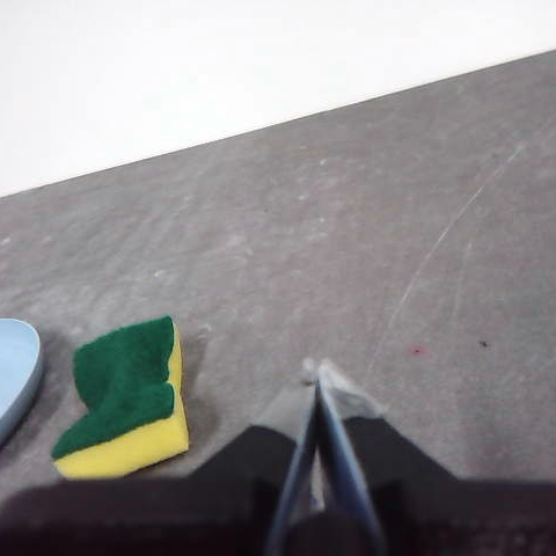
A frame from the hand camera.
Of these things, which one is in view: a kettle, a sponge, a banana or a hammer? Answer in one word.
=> Sponge
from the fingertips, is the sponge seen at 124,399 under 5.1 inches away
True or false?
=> false
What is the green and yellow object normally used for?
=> It is normally used for scrubbing and washing dishes or surfaces.
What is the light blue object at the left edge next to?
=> The light blue object is next to the green and yellow sponge.
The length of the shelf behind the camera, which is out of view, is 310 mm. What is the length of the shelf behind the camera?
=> 310 mm
